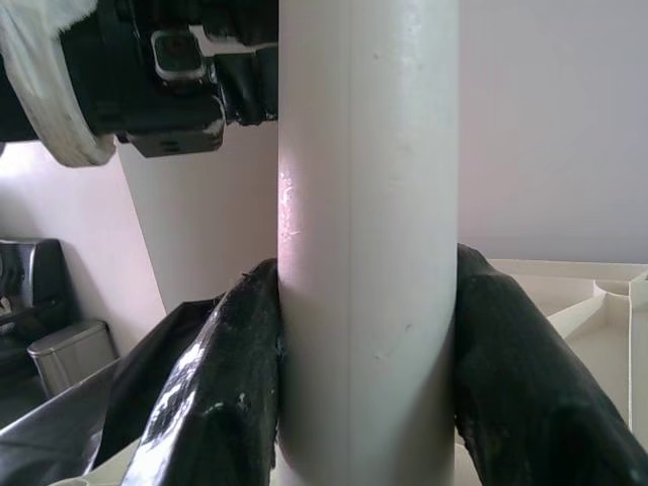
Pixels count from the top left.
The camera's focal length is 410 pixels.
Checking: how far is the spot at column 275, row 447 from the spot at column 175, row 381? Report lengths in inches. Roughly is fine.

About 1 inch, straight-line.

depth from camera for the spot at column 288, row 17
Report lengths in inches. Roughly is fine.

3 inches from the camera.

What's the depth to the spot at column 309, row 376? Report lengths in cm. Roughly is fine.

Its depth is about 7 centimetres.

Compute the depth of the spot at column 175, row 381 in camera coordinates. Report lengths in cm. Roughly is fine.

Roughly 6 centimetres.

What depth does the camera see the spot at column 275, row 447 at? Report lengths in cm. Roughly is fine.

I'd estimate 8 centimetres.

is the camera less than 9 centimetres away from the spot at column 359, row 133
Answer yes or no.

Yes

